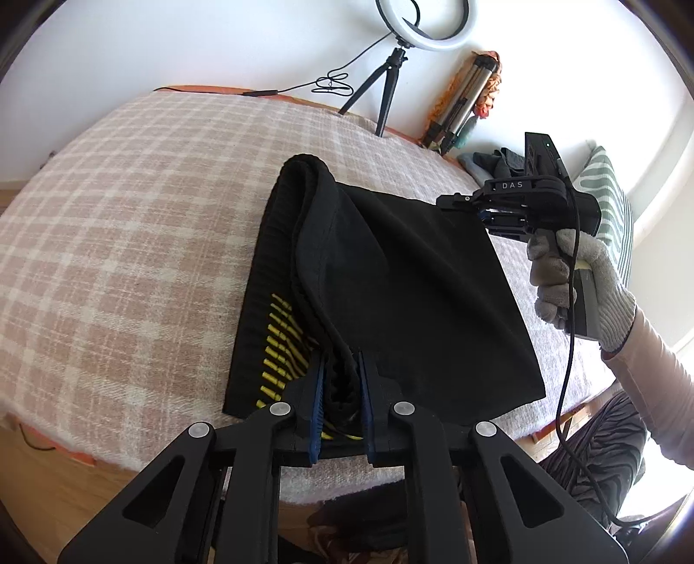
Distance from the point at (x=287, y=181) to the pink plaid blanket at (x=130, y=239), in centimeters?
12.7 cm

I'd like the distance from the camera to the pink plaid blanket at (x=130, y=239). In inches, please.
5.7 in

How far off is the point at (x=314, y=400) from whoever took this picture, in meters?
0.082 m

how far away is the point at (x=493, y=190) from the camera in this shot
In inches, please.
8.1 in

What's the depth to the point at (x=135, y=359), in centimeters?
10.8 cm

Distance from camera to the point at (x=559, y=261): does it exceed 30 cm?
No

